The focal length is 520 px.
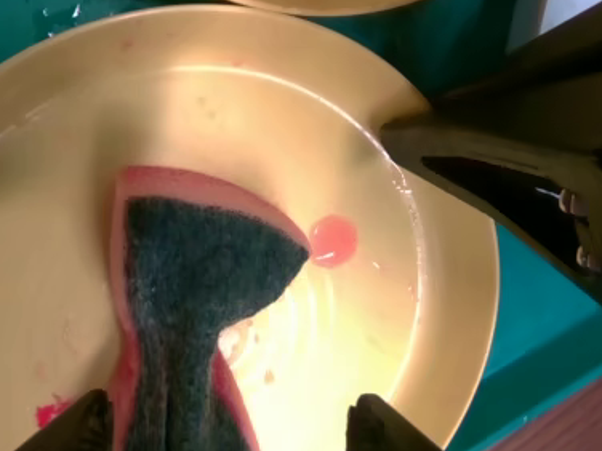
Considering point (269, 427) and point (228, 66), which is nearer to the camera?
point (228, 66)

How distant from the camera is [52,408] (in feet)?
0.479

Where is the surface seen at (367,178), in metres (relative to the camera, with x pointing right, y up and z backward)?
(0.020, 0.015, -0.165)

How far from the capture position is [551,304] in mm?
222

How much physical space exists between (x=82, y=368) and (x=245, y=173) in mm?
75

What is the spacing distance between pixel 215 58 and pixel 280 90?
0.021 m

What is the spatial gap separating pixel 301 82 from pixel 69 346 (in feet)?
0.329

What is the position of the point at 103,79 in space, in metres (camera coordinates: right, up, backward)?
(-0.049, 0.036, -0.124)

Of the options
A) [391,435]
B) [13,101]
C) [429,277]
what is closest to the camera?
[391,435]

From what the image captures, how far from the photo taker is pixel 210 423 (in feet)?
0.447

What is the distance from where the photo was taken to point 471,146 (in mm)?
124

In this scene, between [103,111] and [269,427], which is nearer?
[103,111]

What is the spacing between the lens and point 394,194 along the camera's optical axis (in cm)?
17.1

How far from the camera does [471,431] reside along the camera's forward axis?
0.210m

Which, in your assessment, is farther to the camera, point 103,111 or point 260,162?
point 260,162

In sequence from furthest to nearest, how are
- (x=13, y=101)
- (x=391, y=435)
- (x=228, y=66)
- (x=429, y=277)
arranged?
(x=429, y=277) → (x=228, y=66) → (x=13, y=101) → (x=391, y=435)

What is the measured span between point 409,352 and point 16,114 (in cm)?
14.9

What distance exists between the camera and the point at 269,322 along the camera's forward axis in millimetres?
167

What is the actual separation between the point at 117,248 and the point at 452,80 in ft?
0.381

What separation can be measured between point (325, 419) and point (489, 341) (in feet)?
0.202

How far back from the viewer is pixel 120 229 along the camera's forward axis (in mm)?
120

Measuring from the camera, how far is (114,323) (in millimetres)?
147

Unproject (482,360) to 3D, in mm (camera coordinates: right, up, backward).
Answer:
(60, -46, -183)
